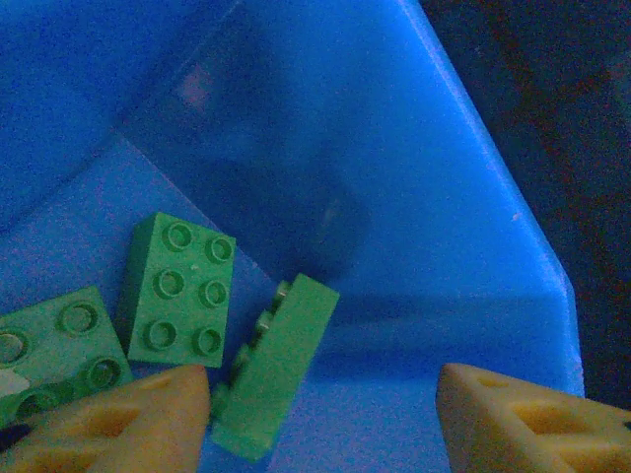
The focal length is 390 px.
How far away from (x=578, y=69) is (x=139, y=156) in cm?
14.2

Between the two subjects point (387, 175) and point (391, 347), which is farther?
point (391, 347)

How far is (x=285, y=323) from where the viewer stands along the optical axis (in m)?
0.146

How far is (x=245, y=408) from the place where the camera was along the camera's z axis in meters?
0.131

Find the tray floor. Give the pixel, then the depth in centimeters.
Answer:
(360,419), 14.1 centimeters

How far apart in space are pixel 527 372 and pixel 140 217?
0.459ft

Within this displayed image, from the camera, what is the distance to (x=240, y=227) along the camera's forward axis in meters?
0.158

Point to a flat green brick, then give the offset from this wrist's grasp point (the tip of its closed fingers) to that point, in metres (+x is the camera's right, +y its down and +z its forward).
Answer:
[178, 287], offset (-0.046, -0.020, 0.030)

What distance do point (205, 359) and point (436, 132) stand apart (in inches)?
3.88

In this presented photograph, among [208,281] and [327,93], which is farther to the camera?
[208,281]

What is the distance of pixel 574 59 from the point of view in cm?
9.8

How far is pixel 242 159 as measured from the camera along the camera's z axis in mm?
133

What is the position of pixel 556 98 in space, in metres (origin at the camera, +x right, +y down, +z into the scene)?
(0.066, -0.039, 0.105)

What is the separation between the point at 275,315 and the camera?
0.484 ft

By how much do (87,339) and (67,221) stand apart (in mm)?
43

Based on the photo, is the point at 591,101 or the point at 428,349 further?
the point at 428,349

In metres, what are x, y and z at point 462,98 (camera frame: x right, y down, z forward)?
(0.037, -0.036, 0.098)

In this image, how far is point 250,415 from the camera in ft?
0.429

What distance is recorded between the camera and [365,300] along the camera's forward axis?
0.528 ft
